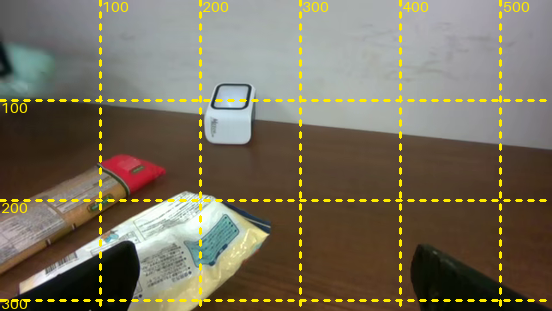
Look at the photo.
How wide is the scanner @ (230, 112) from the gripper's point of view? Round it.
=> approximately 9 centimetres
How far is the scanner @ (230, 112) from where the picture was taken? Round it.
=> approximately 53 centimetres
